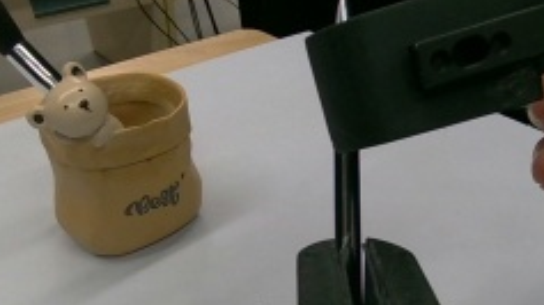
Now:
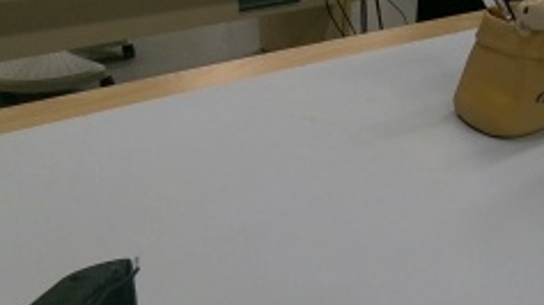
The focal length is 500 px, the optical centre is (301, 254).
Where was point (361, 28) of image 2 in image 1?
[193, 28]
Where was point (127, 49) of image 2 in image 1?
out of view
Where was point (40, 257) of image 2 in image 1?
out of view
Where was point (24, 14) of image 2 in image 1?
out of view
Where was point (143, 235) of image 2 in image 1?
out of view
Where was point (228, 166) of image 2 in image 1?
out of view
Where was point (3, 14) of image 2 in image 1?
out of view
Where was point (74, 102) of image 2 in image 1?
out of view
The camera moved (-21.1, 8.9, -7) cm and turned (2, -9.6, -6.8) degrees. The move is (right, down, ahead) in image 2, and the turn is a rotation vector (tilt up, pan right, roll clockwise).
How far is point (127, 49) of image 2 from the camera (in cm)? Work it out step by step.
In image 1: out of view, so can't triangulate
Depth ≈ 210.4 cm
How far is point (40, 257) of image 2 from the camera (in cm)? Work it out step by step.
In image 1: out of view, so can't triangulate
Depth ≈ 26.9 cm
